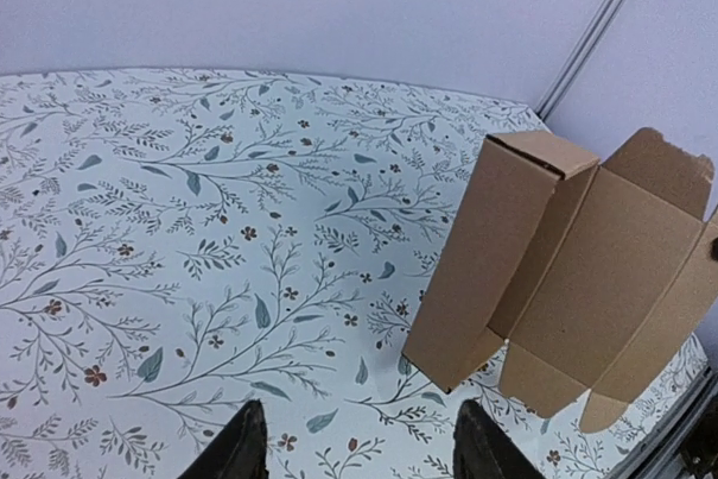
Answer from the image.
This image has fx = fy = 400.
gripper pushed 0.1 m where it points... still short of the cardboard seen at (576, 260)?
yes
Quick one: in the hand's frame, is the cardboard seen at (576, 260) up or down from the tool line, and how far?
0.054 m down
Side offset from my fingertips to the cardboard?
0.153 m right
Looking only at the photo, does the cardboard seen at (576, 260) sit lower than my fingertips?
no
